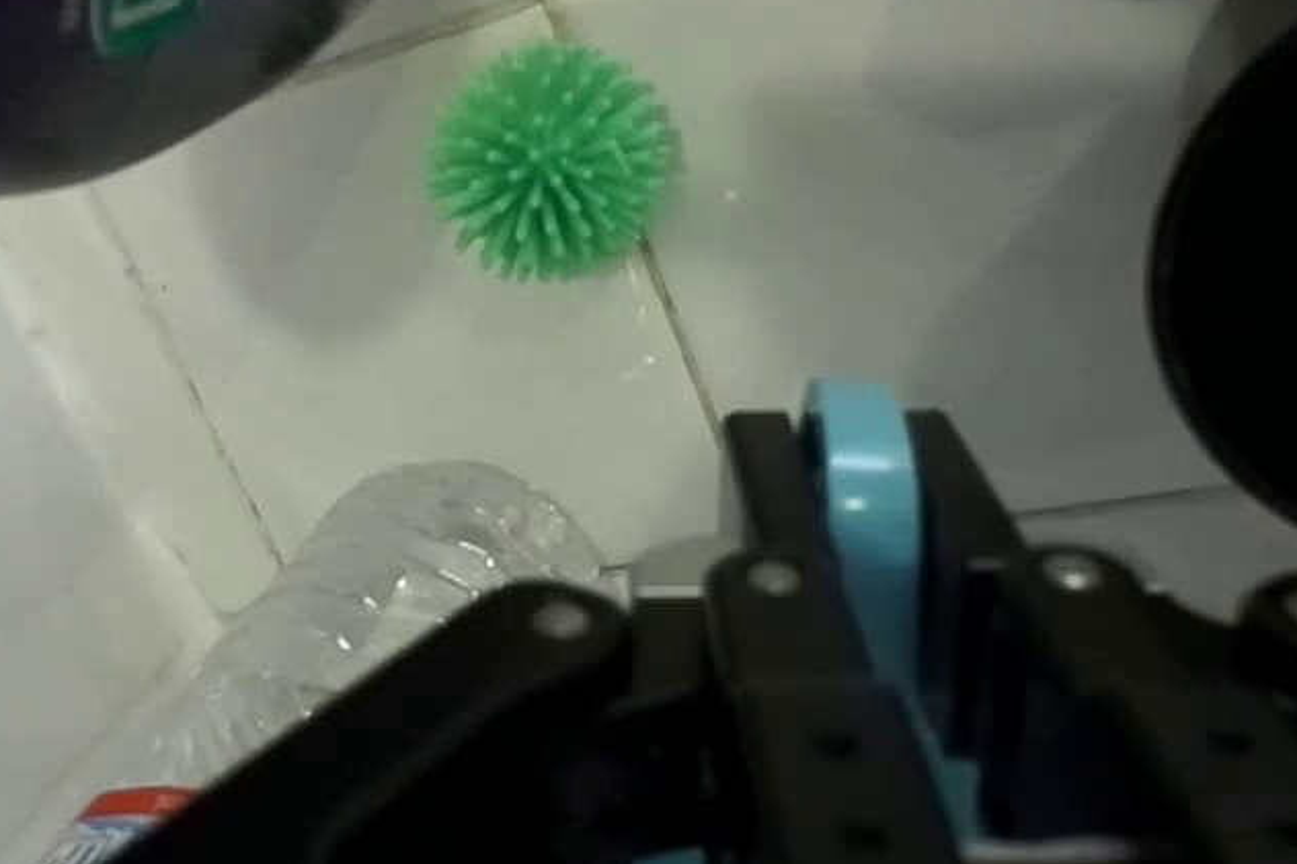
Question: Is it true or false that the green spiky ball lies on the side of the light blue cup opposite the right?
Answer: True.

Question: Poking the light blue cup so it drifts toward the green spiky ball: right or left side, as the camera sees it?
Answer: Right.

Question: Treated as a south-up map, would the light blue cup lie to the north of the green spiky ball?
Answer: Yes.

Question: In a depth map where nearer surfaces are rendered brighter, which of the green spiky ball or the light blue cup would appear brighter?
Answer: The light blue cup.

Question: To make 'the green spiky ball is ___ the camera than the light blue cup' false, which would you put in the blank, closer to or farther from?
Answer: Closer to.

